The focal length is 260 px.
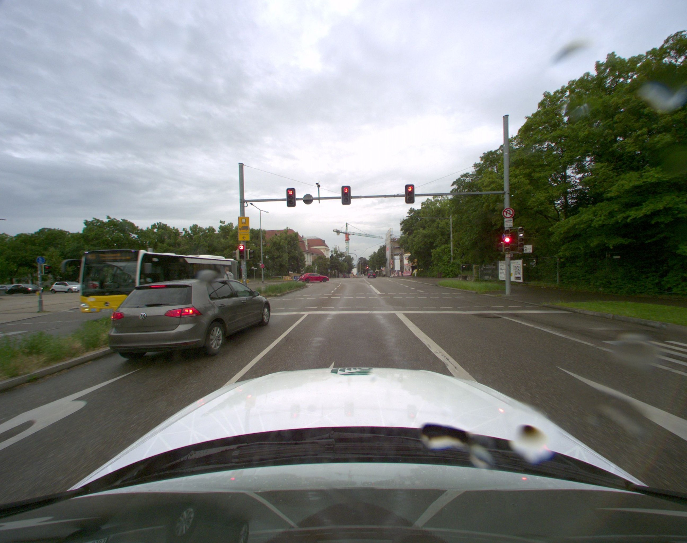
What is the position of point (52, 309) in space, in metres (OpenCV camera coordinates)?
(-18.73, 2.47, 16.26)

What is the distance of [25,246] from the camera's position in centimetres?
4843

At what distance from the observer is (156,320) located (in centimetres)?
418

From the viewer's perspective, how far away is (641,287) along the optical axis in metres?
11.5

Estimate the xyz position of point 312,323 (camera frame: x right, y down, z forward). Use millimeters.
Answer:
(-1019, 1524, 7387)

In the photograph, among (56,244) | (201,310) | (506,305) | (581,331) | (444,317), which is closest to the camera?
(201,310)

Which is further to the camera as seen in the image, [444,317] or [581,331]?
[444,317]

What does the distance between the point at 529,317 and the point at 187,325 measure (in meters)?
9.12

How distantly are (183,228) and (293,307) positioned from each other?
68621 mm

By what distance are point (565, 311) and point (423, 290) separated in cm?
1001

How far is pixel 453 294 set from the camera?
50.2 ft

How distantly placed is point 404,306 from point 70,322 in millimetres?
13812

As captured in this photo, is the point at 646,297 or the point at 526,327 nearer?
the point at 526,327

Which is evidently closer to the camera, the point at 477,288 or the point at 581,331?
the point at 581,331

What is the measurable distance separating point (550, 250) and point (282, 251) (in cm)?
5066

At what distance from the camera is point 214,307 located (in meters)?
4.91

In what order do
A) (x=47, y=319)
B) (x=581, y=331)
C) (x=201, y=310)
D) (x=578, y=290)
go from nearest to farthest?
(x=201, y=310)
(x=581, y=331)
(x=47, y=319)
(x=578, y=290)

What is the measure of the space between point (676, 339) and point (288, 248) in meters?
65.5

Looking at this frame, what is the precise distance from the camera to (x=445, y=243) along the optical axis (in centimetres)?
4365

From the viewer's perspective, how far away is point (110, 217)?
49.8 m

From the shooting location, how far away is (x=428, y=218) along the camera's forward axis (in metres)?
45.5

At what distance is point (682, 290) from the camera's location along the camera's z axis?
1038 centimetres

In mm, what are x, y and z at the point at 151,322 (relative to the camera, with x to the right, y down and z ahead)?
(-3220, 838, 4197)
